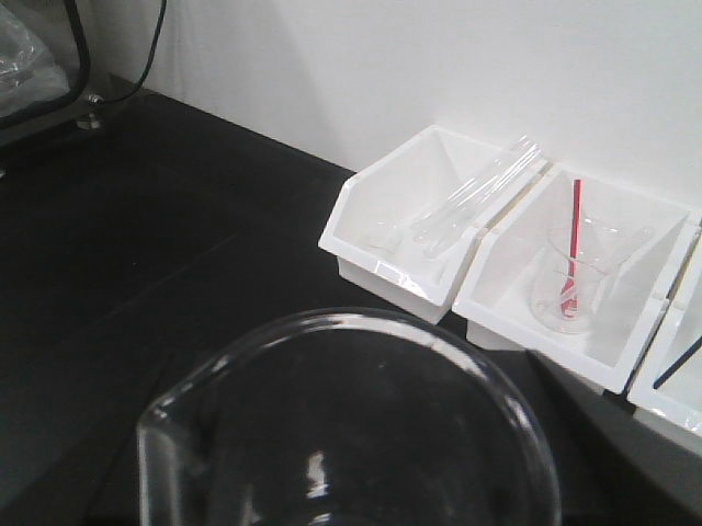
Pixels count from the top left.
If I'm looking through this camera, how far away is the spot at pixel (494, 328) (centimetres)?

About 50.2 centimetres.

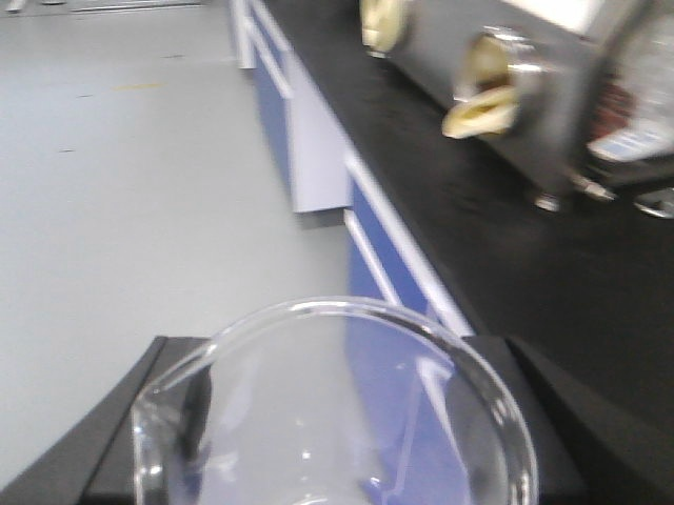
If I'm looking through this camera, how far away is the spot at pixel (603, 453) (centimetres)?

About 7.7 centimetres.

